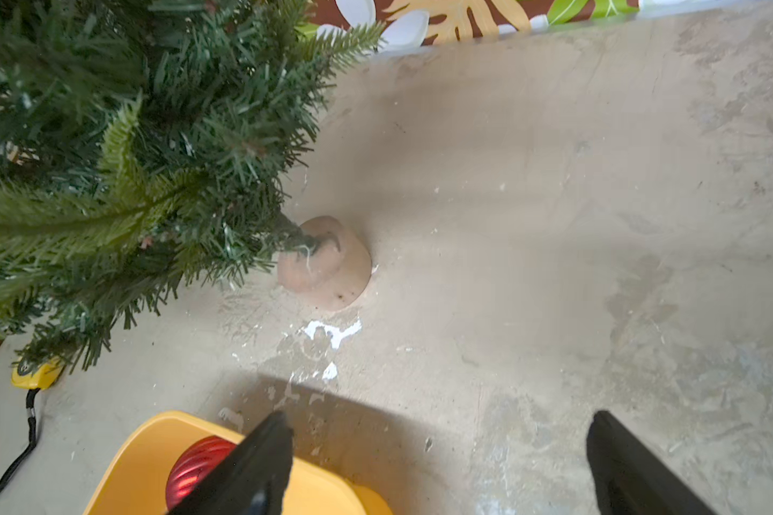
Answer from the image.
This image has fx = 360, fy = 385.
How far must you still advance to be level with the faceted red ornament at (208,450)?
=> 11.5 cm.
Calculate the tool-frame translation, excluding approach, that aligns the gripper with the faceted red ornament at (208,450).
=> 18.0 cm left and 18.3 cm down.
